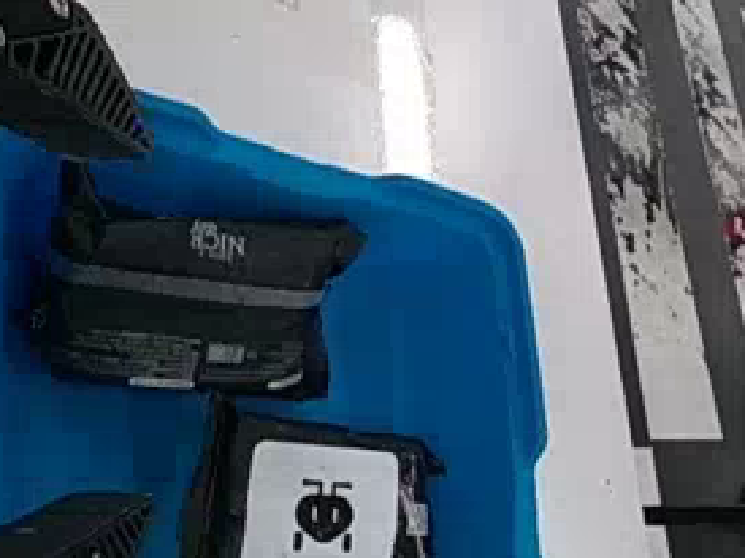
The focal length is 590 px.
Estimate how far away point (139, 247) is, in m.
0.218
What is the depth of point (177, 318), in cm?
23.1
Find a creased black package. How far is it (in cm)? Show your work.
Location: (180, 302)
Endpoints: (50, 264), (320, 324)
Apparent span = √((320 - 50)² + (324 - 264)²) = 277 px
Physical span ≈ 11.0 cm
Depth = focal length · physical span / apparent span = 590 · 11.0 / 277 = 23.4 cm
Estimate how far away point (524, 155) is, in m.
0.440
